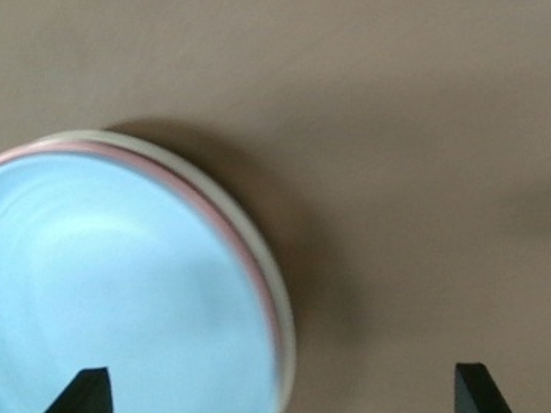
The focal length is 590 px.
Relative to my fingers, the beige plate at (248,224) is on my left.
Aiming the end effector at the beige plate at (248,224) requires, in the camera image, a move up.
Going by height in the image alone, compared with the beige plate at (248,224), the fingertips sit lower.
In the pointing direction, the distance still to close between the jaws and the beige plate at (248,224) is 11.4 centimetres.
